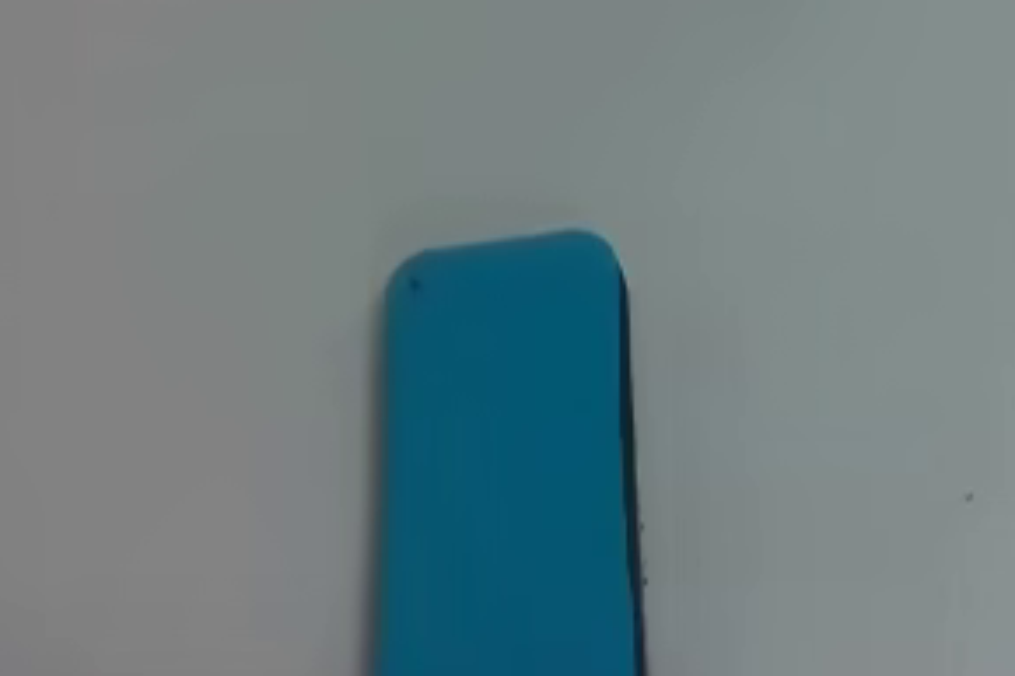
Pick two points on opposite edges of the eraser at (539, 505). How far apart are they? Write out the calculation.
Physical span ~ 5.2 cm
Edge pixels: (375, 512), (634, 502)
Span in pixels = sqrt((634 - 375)**2 + (512 - 502)**2) = 259 px
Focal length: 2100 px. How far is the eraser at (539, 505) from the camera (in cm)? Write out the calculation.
Distance from the camera = focal length * physical span / span in pixels = 2100 * 5.2 / 259 = 42.2 cm
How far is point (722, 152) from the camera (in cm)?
47.2
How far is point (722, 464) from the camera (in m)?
0.42
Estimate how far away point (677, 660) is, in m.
0.40
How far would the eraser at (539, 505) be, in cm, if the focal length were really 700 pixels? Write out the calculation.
Distance from the camera = focal length * physical span / span in pixels = 700 * 5.2 / 259 = 14.1 cm
